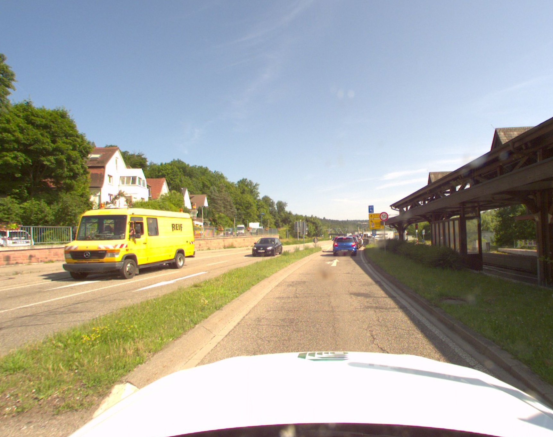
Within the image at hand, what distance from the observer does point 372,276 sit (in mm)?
10745

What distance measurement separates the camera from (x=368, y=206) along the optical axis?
35243 mm

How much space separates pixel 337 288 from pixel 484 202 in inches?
338

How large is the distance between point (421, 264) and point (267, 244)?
13.3m

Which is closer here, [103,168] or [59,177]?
[59,177]

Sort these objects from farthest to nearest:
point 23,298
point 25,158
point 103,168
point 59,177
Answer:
point 103,168, point 59,177, point 25,158, point 23,298

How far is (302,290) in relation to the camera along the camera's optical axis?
8321 millimetres

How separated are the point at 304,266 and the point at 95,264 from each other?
325 inches

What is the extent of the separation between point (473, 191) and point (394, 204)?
1853 centimetres

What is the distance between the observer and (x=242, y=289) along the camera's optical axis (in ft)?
25.6

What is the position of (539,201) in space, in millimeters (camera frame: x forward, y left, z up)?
(9125, -8661, 573)

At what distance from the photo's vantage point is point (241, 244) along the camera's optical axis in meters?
40.7

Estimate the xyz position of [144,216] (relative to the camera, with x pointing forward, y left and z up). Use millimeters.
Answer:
(13407, 5175, 52)

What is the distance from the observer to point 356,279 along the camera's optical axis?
10.0 m

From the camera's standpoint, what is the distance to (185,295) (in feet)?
22.4

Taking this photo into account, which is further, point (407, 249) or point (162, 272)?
point (407, 249)

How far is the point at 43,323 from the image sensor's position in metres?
6.00

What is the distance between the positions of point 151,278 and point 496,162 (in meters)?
14.0

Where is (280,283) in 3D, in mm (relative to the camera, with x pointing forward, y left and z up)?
(9691, -202, -1999)

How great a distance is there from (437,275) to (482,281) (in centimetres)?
161

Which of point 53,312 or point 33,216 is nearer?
point 53,312

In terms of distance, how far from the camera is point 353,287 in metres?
8.39

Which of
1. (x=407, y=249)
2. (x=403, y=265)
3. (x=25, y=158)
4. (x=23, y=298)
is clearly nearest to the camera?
(x=23, y=298)
